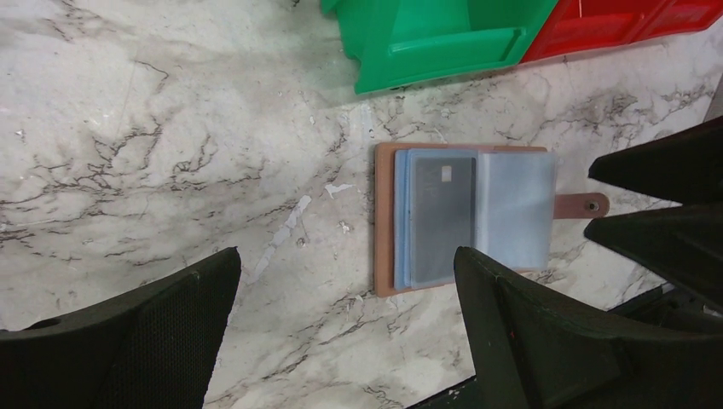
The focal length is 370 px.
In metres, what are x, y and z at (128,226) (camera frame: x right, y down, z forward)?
(-0.122, 0.009, 0.189)

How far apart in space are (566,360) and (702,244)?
0.513 ft

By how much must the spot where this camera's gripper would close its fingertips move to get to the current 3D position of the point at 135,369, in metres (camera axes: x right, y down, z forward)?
(-0.043, 0.016, -0.069)

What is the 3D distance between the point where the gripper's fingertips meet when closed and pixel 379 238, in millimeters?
98

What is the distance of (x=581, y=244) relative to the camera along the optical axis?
1.134ft

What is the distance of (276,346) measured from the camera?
0.756 feet

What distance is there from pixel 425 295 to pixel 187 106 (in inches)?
7.87

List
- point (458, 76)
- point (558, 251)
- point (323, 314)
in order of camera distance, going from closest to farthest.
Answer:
1. point (323, 314)
2. point (458, 76)
3. point (558, 251)

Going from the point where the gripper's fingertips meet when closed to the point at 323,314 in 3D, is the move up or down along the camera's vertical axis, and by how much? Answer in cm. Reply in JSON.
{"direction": "down", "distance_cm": 5.1}

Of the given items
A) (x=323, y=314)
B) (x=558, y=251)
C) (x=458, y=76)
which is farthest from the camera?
(x=558, y=251)

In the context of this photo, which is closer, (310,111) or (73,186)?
(73,186)

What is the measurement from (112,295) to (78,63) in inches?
4.51

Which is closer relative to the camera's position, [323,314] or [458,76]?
[323,314]

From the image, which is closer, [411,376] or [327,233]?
[327,233]

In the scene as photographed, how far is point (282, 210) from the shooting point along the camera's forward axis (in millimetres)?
222

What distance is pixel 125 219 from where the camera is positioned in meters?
0.188

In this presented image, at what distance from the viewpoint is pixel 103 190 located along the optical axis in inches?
7.18

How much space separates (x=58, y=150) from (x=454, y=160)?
22.5cm

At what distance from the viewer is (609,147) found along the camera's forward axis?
0.346 m

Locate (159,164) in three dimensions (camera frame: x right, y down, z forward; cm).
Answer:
(-10.7, -2.4, 19.2)

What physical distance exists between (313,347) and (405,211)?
108mm

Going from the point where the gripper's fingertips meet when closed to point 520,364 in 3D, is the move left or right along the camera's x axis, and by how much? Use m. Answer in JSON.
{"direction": "right", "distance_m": 0.046}

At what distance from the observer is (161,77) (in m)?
0.187

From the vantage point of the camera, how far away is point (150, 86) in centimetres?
18.6

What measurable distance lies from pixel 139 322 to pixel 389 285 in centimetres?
18.4

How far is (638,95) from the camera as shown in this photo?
35.6 centimetres

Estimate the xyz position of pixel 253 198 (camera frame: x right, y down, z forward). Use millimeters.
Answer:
(-65, -6, 214)
